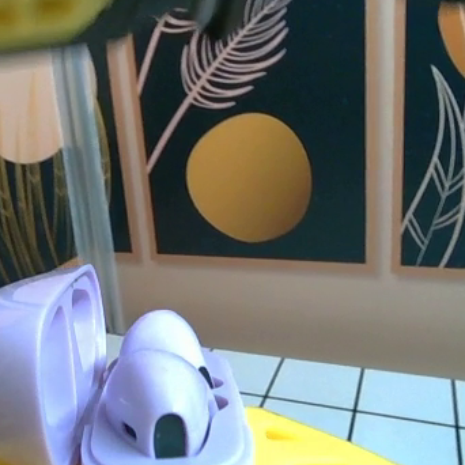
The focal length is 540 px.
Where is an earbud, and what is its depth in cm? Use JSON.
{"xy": [158, 399], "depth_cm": 6.3}
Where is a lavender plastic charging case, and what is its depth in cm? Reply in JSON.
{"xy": [40, 401], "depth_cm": 6.2}
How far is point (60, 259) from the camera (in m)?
0.81
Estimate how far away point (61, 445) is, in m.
0.07
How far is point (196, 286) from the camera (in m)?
0.82
